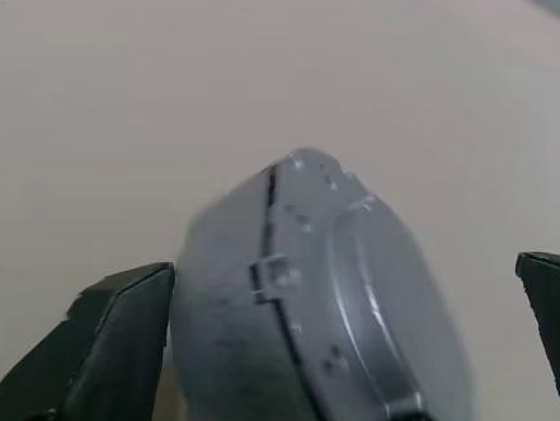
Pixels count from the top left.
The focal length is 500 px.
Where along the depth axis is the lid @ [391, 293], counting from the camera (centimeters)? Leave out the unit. 9.2
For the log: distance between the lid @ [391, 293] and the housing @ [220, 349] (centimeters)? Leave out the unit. 3.3
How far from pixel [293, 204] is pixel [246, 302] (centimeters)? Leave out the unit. 2.0
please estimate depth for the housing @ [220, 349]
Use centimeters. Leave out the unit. 8.2
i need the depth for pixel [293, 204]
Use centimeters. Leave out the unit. 9.0
